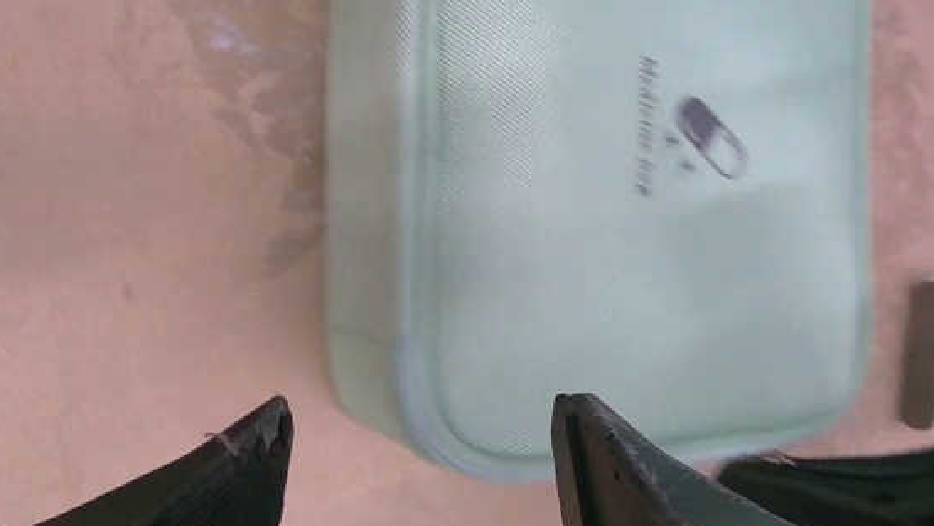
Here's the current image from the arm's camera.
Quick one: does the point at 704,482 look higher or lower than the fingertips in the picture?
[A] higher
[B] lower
B
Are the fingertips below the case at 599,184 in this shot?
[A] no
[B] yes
B
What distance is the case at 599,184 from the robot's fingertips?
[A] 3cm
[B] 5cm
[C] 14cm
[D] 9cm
C
